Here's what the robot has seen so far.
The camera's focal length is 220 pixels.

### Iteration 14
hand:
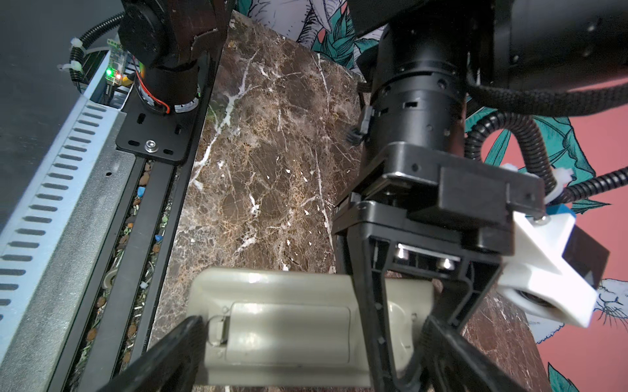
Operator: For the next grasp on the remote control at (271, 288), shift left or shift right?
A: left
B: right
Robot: A: left

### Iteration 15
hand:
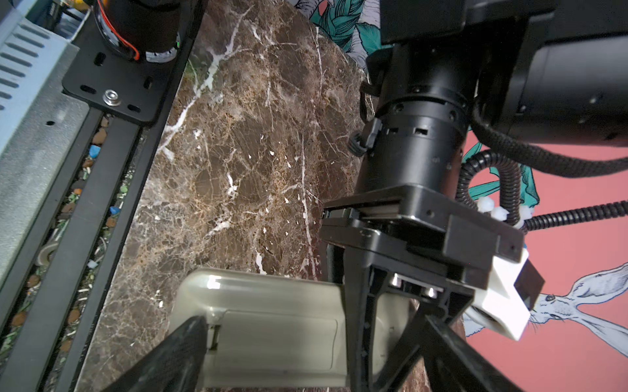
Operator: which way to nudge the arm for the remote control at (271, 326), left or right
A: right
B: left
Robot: B: left
